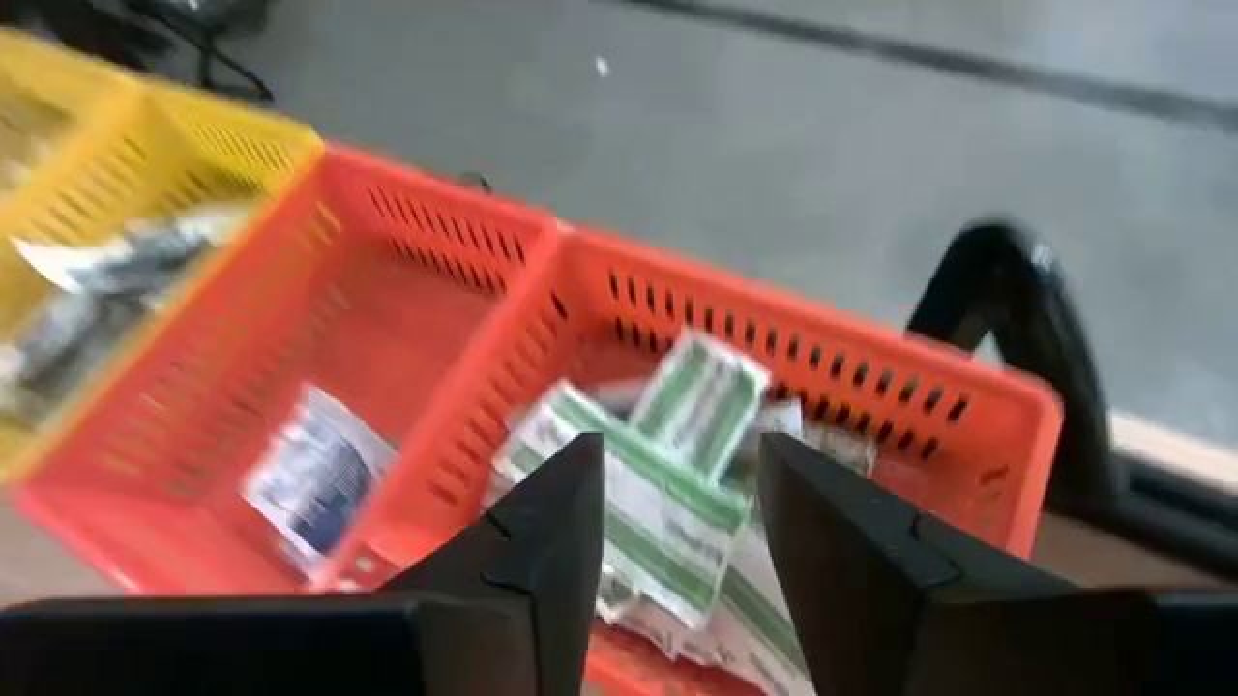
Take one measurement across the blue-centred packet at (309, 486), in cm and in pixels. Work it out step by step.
Real span ≈ 4.8 cm
Opposite edges: (279, 533), (355, 416)
Span in pixels = √((355 - 279)² + (533 - 416)²) = 140 px
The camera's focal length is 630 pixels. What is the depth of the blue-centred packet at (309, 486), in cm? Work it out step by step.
Depth = focal length × real span / span in pixels = 630 × 4.8 / 140 = 21.6 cm
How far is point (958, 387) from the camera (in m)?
0.170
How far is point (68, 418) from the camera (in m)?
0.193
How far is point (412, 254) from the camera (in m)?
0.264
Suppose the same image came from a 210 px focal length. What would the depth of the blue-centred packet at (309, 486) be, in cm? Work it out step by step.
Depth = focal length × real span / span in pixels = 210 × 4.8 / 140 = 7.2 cm
